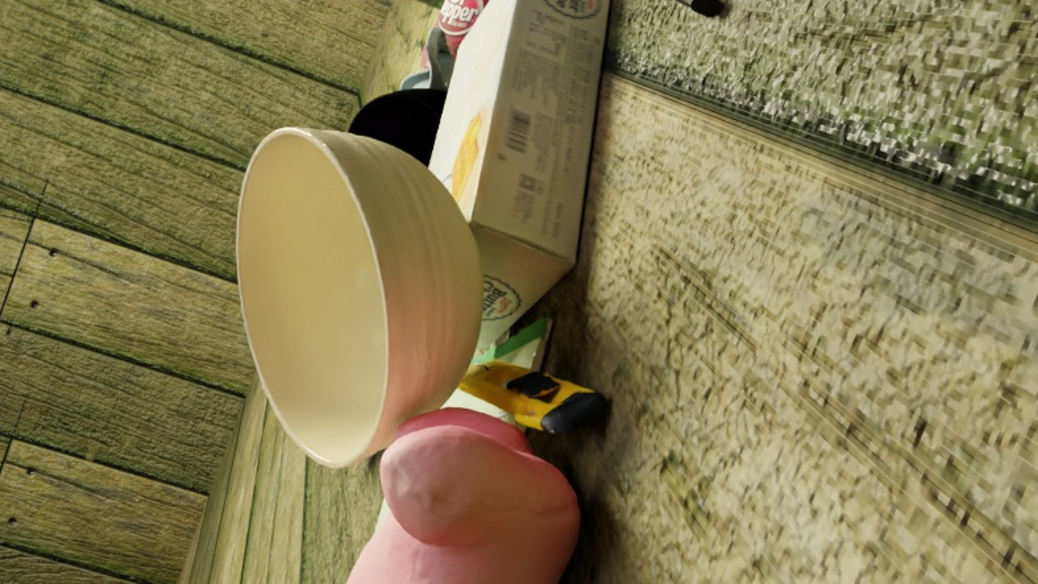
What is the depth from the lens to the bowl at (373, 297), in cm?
54.9
